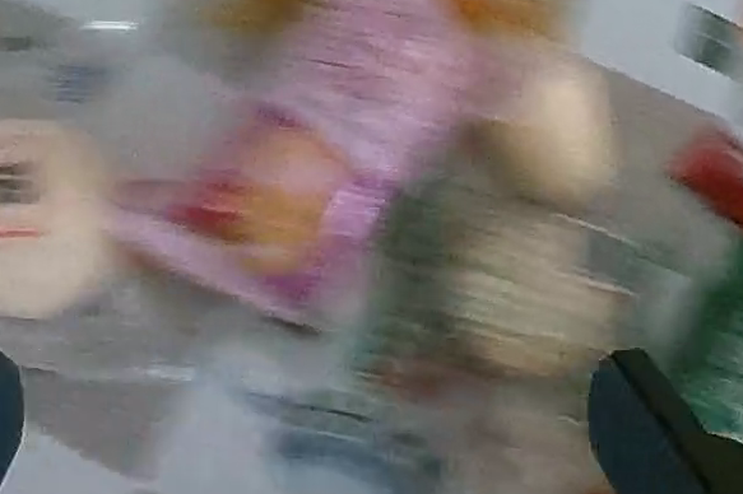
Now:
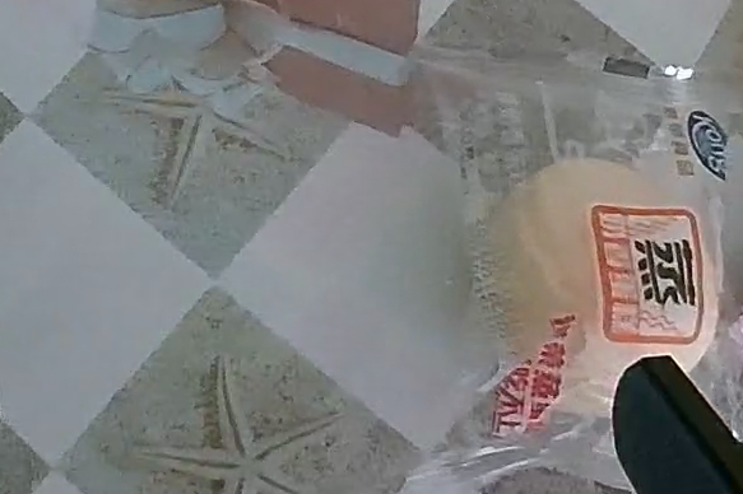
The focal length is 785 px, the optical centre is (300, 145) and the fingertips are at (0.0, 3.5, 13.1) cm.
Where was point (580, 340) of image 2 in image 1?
out of view
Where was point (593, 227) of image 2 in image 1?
out of view
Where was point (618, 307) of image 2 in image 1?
out of view
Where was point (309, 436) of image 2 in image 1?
out of view
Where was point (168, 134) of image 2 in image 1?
out of view
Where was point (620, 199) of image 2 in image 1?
out of view
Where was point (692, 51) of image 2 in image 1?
[133, 11]
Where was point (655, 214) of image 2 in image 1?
out of view
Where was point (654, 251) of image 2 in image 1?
out of view
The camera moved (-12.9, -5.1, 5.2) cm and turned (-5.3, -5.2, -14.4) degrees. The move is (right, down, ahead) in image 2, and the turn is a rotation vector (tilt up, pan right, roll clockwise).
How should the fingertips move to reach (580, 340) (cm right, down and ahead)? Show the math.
In image 1: out of view, so can't triangulate
Depth by eye: about 13.7 cm
Right of the camera: about 5.2 cm
Down from the camera: about 3.6 cm
Offset = (right, down, depth) - fingertips = (5.2, 3.6, 13.7) - (0.0, 3.5, 13.1) = (5.2, 0.1, 0.6) cm
Between the fingers? no
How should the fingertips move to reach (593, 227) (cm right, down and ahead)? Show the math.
In image 1: out of view, so can't triangulate
Depth by eye: about 14.8 cm
Right of the camera: about 5.8 cm
Down from the camera: about 1.6 cm
Offset = (right, down, depth) - fingertips = (5.8, 1.6, 14.8) - (0.0, 3.5, 13.1) = (5.8, -1.9, 1.7) cm
Between the fingers? no
